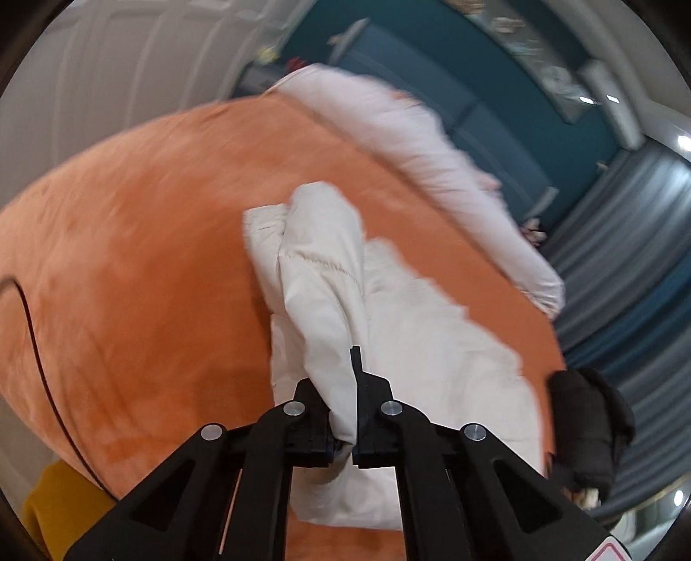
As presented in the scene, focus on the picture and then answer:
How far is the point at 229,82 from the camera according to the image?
124.4 cm

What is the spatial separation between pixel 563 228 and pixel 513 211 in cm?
67.4

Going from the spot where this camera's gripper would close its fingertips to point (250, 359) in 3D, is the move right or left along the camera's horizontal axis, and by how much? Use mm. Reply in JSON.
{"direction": "left", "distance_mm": 93}

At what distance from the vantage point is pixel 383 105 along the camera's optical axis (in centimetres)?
84.4

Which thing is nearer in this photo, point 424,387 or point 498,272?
point 424,387

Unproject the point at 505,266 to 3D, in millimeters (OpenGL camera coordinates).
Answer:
(697, 103, -1026)

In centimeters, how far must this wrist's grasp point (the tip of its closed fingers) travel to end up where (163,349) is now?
17.5

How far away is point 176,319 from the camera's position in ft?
0.711

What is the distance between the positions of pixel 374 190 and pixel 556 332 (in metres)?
1.789

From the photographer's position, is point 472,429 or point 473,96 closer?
point 472,429

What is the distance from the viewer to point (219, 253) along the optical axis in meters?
0.291

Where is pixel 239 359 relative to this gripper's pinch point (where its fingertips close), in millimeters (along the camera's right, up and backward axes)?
(-102, -31, -104)

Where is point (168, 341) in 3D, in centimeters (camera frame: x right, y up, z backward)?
(-16.0, -4.7, -20.0)

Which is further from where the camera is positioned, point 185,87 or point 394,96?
point 394,96

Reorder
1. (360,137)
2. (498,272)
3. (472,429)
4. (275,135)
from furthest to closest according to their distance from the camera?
(498,272), (360,137), (275,135), (472,429)

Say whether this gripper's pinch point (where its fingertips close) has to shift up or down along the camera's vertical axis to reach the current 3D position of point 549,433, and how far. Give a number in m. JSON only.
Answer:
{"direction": "down", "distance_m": 0.379}

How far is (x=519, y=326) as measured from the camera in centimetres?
80.5

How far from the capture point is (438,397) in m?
0.291

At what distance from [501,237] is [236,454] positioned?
1.159m

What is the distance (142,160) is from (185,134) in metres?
0.134

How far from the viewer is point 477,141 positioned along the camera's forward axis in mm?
1518

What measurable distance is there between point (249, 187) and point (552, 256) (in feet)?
7.994

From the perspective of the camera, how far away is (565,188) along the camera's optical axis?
1.617 m

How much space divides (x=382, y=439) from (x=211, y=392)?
0.612 ft

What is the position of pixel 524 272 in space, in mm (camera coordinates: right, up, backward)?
(825, 81, -1041)

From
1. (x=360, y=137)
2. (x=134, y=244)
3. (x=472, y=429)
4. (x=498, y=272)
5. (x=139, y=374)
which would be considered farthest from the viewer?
(x=498, y=272)

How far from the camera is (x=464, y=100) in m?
1.373
